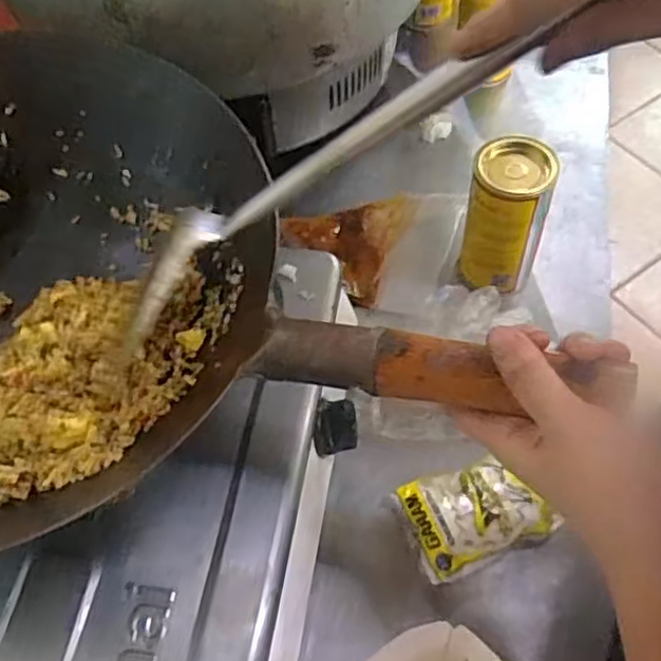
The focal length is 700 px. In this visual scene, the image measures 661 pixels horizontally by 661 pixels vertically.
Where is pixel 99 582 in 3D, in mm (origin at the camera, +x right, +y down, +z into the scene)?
(-146, 159, 443)

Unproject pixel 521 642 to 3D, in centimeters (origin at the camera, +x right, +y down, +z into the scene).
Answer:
(15.1, 24.6, 55.3)

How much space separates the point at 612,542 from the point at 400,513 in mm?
269

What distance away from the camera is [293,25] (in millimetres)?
584

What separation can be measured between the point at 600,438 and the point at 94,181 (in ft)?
1.38

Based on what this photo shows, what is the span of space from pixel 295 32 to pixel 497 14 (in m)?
0.33

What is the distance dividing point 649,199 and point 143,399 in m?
1.72

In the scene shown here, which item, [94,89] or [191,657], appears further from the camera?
[94,89]

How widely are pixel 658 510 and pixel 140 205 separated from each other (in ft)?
1.34

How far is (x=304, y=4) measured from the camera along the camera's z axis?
1.888 feet

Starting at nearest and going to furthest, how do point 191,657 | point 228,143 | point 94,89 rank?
point 191,657, point 228,143, point 94,89

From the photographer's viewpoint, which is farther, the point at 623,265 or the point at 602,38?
the point at 623,265

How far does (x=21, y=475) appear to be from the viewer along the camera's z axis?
1.360ft

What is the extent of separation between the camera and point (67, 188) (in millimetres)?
555

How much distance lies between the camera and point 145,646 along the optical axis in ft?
1.39

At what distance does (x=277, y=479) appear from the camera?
497 mm

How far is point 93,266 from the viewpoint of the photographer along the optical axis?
1.793 feet

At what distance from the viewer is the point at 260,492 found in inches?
19.29

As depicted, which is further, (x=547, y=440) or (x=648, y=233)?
(x=648, y=233)

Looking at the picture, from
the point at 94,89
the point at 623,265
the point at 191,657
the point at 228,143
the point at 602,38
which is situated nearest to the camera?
the point at 602,38

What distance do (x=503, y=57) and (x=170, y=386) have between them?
0.894 feet

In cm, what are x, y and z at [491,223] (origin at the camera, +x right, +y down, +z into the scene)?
(14.1, -9.4, 61.1)

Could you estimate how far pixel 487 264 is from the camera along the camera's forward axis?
0.65 metres
